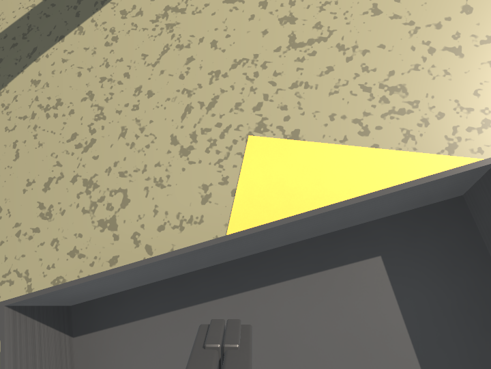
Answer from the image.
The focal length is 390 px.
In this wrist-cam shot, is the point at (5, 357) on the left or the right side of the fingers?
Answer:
left
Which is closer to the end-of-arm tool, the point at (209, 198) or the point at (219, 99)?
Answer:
the point at (209, 198)
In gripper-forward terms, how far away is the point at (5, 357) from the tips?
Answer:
approx. 0.015 m
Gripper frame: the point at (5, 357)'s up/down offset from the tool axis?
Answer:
down: 0.011 m
